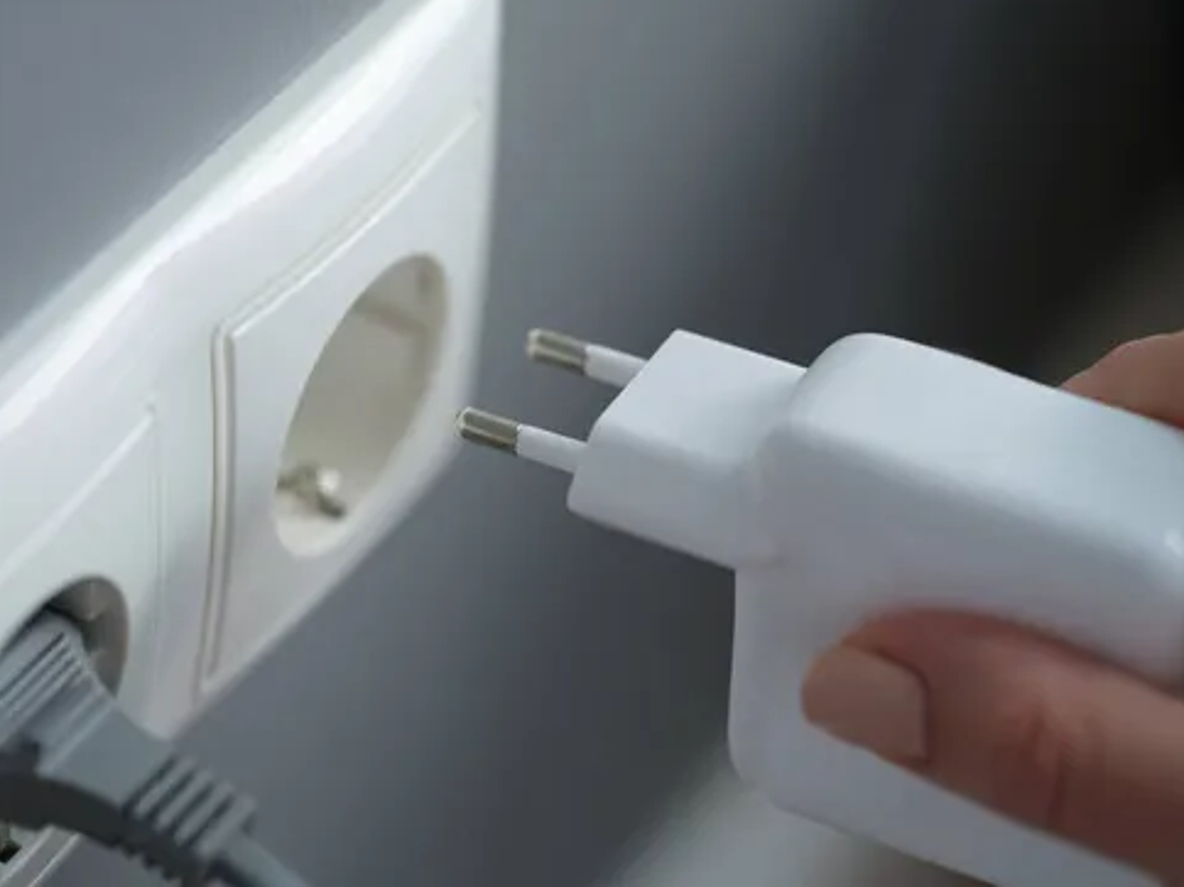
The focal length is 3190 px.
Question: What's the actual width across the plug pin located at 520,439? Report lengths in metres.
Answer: about 0.004 metres

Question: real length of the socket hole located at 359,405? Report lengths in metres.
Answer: about 0.042 metres

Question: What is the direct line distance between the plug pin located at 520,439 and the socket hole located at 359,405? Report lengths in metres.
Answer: about 0.052 metres

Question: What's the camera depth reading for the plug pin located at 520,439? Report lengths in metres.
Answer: about 0.369 metres

